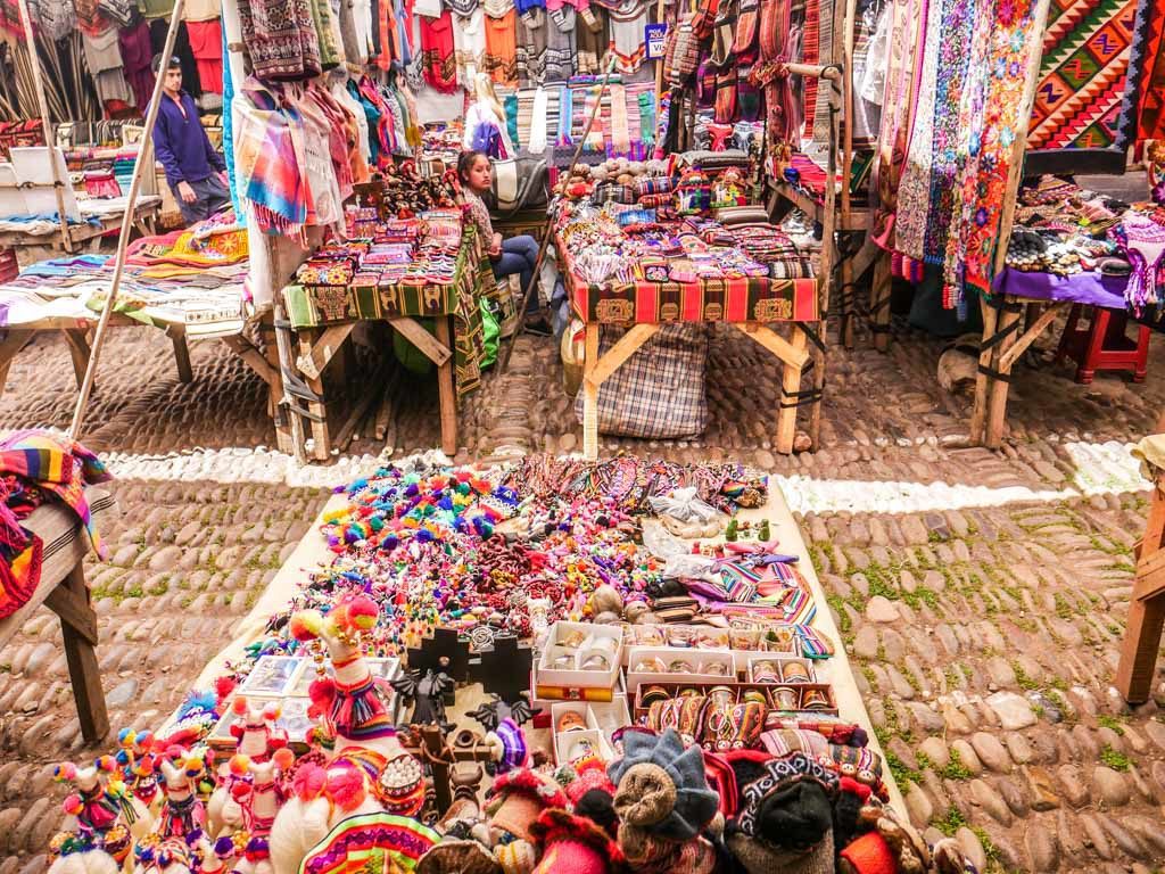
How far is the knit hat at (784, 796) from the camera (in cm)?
156.6
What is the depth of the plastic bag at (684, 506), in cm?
366.0
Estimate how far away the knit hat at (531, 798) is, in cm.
178.6
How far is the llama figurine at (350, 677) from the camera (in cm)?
215.0
